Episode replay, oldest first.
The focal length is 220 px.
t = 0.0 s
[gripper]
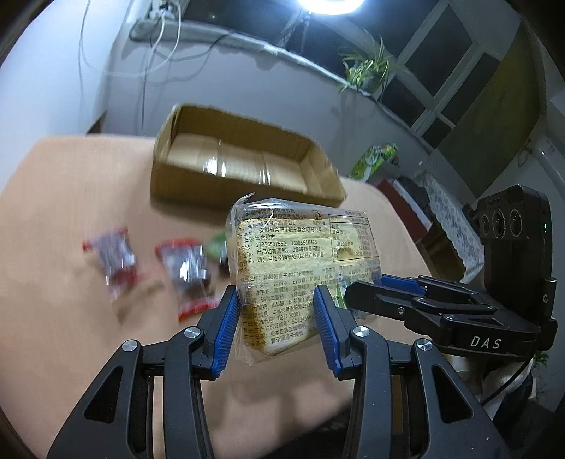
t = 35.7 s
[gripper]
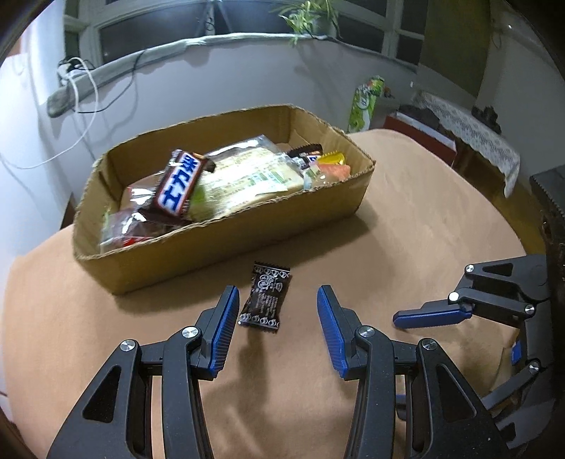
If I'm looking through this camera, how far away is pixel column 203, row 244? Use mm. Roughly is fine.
about 137 millimeters

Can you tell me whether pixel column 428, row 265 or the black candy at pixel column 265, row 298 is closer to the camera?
the black candy at pixel column 265, row 298

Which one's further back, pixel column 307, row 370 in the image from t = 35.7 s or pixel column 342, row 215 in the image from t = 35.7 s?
pixel column 342, row 215 in the image from t = 35.7 s

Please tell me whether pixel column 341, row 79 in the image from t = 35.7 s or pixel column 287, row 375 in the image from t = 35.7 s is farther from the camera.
pixel column 341, row 79 in the image from t = 35.7 s

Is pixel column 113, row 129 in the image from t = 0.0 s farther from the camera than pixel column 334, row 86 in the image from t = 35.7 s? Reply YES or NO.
NO

